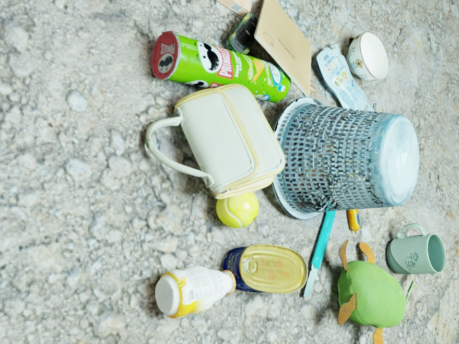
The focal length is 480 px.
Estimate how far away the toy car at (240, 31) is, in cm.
83.8
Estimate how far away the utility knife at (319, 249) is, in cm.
89.7
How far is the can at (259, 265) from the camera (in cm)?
76.3
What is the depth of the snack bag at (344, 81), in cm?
104.5
